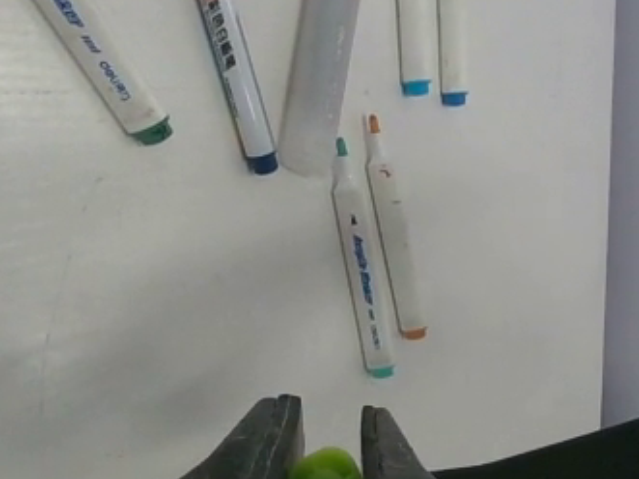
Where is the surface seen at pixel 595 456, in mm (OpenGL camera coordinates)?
(56, -44, -146)

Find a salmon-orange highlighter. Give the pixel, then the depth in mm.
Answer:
(319, 47), 290 mm

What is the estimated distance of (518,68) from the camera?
47.4 centimetres

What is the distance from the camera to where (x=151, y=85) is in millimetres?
238

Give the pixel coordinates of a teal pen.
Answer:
[358, 259]

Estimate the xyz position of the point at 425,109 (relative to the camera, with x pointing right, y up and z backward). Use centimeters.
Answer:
(5.2, 6.3, -37.8)

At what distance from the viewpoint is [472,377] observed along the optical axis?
44.7cm

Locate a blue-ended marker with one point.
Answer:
[213,18]

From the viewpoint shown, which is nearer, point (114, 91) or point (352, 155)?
point (114, 91)

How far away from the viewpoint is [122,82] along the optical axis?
0.217 metres

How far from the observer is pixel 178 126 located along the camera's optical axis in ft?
0.811

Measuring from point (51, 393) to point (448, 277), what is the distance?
251 mm

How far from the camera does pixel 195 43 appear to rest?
25.2 centimetres

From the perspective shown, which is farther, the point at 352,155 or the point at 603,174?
the point at 603,174

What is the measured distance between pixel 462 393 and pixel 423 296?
8.5cm

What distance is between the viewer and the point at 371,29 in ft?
1.100

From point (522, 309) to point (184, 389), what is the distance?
0.315 metres

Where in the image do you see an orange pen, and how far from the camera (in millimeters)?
(396, 230), 344 millimeters

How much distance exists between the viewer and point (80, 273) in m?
0.218

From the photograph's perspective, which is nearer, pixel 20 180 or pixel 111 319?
pixel 20 180

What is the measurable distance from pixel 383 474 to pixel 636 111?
670 millimetres
